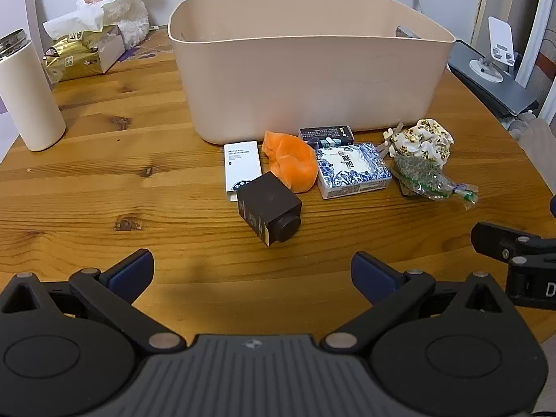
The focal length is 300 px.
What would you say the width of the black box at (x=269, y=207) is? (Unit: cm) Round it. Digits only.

5

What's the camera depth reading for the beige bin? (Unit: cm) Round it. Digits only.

23

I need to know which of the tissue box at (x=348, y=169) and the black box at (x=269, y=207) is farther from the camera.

tissue box

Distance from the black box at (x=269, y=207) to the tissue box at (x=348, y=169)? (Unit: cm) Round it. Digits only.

8

